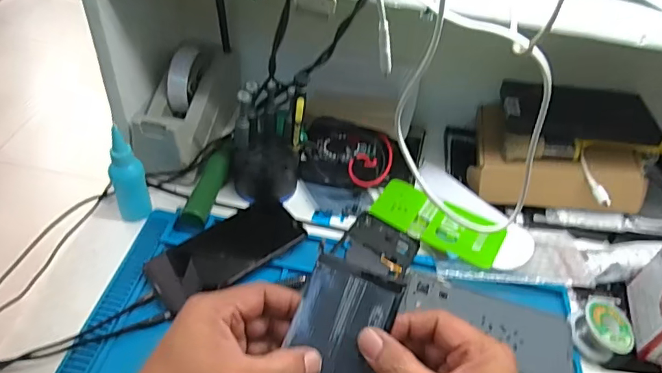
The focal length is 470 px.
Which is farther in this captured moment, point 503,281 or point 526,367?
point 503,281

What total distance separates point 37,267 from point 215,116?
0.909ft

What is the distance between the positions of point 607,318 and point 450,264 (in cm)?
16.2

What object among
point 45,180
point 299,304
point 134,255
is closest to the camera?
point 299,304

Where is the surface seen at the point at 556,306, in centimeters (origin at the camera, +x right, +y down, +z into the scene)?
(24.5, 13.0, 50.8)

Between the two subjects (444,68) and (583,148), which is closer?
(583,148)

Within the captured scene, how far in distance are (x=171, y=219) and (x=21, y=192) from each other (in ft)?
4.412

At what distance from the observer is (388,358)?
311mm

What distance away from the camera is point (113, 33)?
495mm

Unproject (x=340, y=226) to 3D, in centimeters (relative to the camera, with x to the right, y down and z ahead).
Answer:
(1.1, 4.9, 57.2)

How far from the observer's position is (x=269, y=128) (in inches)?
22.49

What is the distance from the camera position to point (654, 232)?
58.6cm

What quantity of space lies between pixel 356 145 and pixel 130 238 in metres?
0.294

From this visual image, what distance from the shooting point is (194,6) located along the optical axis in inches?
26.72

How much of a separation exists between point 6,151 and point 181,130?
4.859 feet

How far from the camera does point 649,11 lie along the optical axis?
426 mm

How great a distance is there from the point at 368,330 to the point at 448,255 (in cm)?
23.0

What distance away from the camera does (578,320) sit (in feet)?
1.605

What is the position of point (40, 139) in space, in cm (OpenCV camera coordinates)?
(-117.9, -19.1, 190.0)

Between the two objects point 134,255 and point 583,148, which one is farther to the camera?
point 583,148

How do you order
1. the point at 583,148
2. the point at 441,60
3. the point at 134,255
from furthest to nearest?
the point at 441,60, the point at 583,148, the point at 134,255

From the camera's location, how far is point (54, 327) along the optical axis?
17.58 inches

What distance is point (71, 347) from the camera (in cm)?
42.8
